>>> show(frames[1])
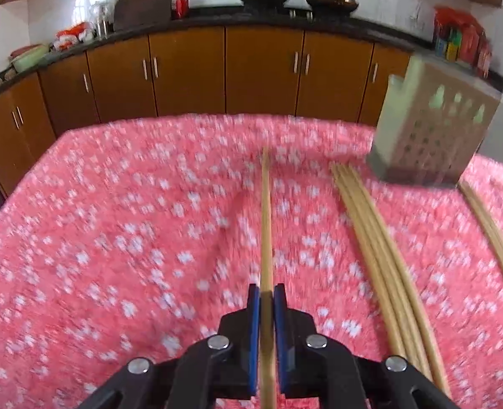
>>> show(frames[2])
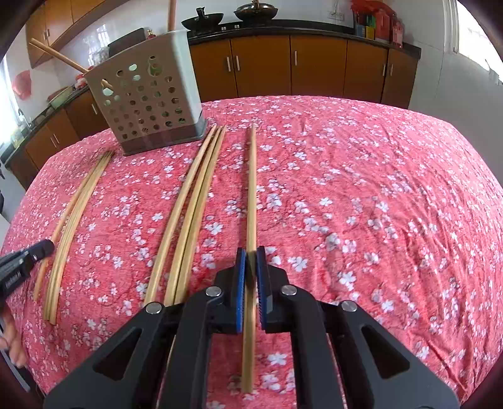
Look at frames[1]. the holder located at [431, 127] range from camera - 20.7 centimeters
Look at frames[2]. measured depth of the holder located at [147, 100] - 18.3 centimeters
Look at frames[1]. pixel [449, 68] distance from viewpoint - 15.9 centimeters
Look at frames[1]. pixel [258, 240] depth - 19.5 centimeters
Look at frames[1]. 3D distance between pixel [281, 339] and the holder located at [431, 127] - 24.9 centimeters
